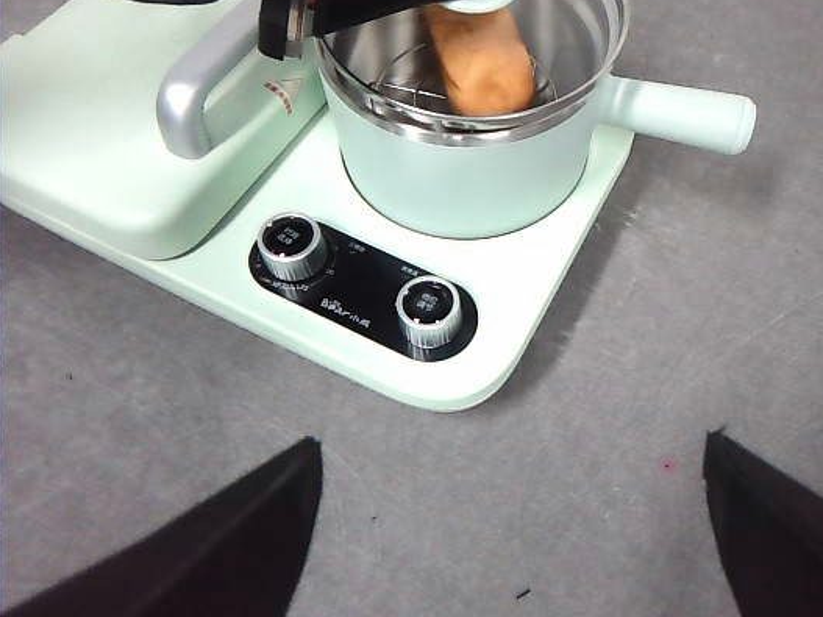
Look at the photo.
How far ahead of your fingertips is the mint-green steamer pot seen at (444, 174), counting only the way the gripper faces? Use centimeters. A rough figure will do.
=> Still 25 centimeters.
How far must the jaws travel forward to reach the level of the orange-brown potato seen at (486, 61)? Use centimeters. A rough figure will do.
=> The orange-brown potato seen at (486, 61) is 28 centimeters ahead.
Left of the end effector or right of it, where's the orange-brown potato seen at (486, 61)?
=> Left, judging by the image.
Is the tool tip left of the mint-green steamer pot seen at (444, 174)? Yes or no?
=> No
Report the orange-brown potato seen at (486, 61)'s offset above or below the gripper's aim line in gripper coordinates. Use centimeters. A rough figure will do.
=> The TCP, moving up or down in gripper coordinates to center on the orange-brown potato seen at (486, 61), needs to go 5 centimeters up.
